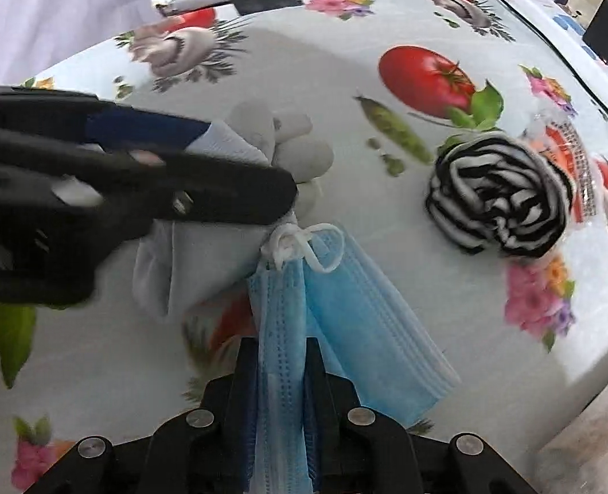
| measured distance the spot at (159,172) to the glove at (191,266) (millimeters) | 43 |
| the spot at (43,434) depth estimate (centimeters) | 11.1 |
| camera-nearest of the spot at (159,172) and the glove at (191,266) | spot at (159,172) |
